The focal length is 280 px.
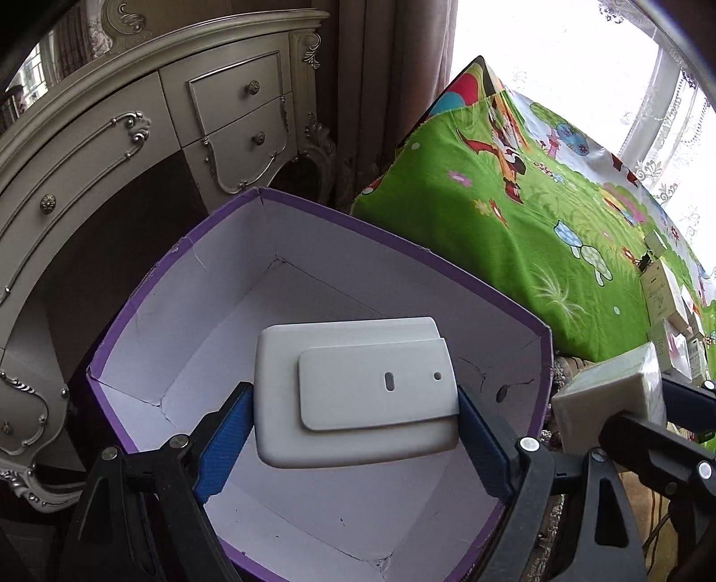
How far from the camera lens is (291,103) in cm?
46.3

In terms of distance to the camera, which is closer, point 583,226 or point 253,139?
point 583,226

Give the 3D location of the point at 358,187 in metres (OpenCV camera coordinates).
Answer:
(0.016, -0.340, 0.722)

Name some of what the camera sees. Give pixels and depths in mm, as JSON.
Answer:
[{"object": "flat white plastic housing", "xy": [358, 392], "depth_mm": 101}, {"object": "open purple carton", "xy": [403, 243], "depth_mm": 209}]

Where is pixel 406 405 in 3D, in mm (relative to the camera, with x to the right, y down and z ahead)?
(20, 37, 100)

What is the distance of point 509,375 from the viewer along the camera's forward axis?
0.216 m

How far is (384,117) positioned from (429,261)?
0.535 meters

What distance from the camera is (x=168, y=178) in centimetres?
33.3

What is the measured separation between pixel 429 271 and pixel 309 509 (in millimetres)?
234

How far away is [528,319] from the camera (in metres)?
0.182

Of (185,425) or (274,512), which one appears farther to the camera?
(185,425)

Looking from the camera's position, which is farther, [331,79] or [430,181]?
[331,79]

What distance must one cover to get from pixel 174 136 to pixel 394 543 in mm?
583

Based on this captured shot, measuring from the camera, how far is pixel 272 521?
187 mm

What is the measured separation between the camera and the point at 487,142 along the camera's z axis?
0.956 ft

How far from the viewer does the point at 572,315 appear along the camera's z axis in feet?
0.624

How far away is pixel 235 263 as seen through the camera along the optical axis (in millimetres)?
275

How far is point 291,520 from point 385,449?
18.7 centimetres
